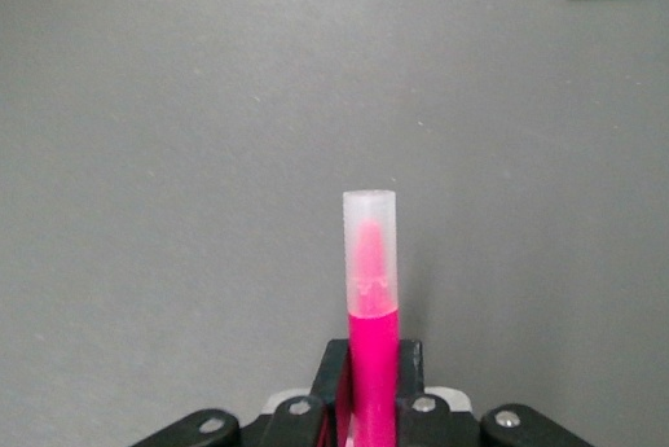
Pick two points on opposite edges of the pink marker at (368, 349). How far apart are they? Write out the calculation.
Physical size ≈ 1.4 cm
Endpoints: (351, 350), (398, 348)
Size in the image = √((398 − 351)² + (350 − 348)²) = 47 px
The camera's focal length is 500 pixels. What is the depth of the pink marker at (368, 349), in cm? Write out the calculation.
Distance from the camera = focal length × physical size / size in the image = 500 × 1.4 / 47 = 14.9 cm
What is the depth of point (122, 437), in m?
0.247
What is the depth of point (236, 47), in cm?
35.2
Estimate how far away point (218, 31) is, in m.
0.354
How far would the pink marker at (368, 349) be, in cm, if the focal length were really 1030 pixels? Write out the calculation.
Distance from the camera = focal length × physical size / size in the image = 1030 × 1.4 / 47 = 30.7 cm
